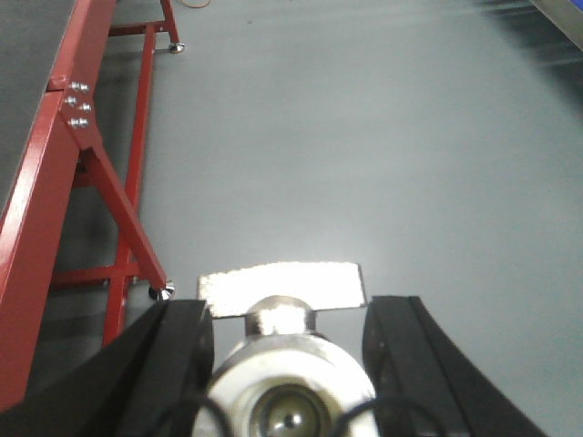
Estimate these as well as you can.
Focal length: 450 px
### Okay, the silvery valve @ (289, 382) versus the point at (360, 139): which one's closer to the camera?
The silvery valve @ (289, 382) is closer to the camera.

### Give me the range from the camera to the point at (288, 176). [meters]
About 1.609 m from the camera.

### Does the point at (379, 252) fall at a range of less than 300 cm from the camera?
yes

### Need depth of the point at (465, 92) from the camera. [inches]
I'd say 72.4 in.

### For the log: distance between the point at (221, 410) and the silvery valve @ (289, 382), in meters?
~0.017 m

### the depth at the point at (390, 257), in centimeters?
Roughly 139.1 cm.

